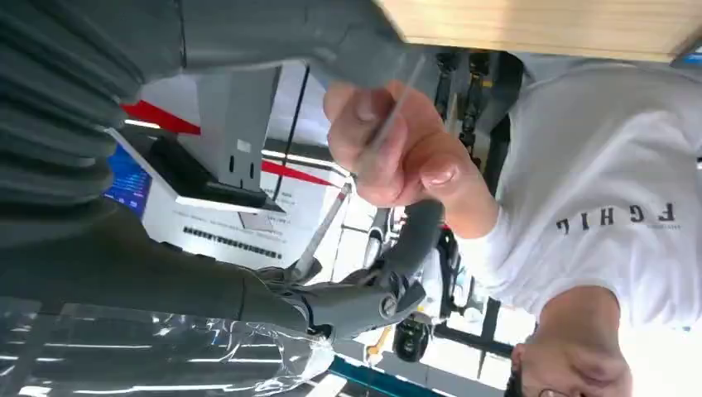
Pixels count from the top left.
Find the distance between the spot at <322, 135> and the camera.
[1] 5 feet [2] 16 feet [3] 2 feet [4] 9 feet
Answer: 2
